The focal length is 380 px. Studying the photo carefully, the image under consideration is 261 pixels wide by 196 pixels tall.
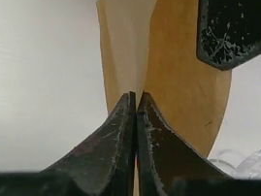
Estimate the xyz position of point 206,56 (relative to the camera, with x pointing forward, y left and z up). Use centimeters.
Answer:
(12.3, -2.5, 1.4)

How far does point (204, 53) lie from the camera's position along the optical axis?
0.123 m

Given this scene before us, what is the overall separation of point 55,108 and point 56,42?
0.071 meters

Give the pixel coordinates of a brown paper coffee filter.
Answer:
(175, 39)

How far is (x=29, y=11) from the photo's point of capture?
40.4 cm

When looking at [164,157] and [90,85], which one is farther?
[90,85]

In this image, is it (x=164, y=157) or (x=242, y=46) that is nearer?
(x=164, y=157)

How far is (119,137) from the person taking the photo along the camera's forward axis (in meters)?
0.101

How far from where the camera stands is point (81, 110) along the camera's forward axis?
420 millimetres

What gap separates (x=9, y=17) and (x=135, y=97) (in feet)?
0.973

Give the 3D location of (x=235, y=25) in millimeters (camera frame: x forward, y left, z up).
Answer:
(110, -31, 21)

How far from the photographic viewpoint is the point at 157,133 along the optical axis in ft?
0.342

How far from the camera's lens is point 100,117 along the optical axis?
16.86 inches

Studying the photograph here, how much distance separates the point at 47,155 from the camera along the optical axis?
1.325ft

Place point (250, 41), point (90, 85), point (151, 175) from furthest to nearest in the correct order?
1. point (90, 85)
2. point (250, 41)
3. point (151, 175)

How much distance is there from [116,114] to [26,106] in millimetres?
295

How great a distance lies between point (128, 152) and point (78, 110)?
1.090 ft

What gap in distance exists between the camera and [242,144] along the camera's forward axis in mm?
500
